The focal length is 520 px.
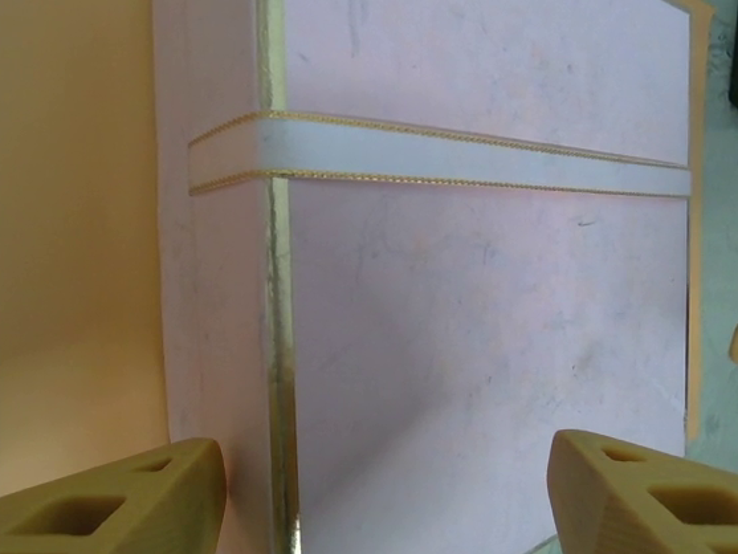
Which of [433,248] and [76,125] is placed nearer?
[433,248]

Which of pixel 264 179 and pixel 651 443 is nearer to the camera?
pixel 264 179

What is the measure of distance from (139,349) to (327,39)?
93 millimetres

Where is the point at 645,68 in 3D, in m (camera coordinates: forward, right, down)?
(0.144, 0.079, -0.060)

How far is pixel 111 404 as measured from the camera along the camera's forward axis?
0.13 m

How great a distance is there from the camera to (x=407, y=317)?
0.10 meters

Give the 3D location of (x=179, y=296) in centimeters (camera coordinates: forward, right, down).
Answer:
(12.1, -4.4, 0.4)

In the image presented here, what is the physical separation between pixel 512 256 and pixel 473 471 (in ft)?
0.15

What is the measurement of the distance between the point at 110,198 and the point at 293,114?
7.1 cm

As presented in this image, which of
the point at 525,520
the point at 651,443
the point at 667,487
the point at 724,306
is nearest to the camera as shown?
the point at 667,487

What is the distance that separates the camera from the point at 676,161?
15.7 cm

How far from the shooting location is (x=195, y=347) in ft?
0.37

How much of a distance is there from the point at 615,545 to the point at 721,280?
357 millimetres

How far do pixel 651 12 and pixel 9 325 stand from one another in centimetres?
18.7

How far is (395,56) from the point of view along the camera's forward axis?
0.09m

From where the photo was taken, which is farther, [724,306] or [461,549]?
[724,306]

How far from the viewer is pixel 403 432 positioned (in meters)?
0.10

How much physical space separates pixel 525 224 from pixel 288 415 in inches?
2.68

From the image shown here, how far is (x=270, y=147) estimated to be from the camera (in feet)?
0.26

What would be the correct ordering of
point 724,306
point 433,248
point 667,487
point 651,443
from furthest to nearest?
point 724,306, point 651,443, point 433,248, point 667,487

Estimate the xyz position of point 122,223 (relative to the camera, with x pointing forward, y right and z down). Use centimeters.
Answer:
(13.1, -6.2, -1.4)

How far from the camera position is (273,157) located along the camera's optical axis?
80 mm

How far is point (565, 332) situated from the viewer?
0.420 ft
